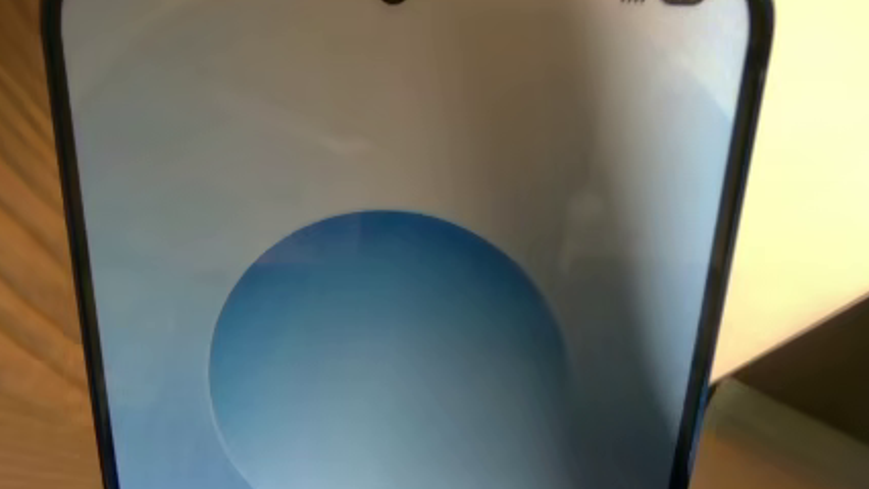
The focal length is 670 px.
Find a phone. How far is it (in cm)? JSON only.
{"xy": [404, 161], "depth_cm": 7.4}
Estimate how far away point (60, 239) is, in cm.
24.4
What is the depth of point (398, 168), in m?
0.07
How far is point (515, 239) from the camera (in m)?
0.08
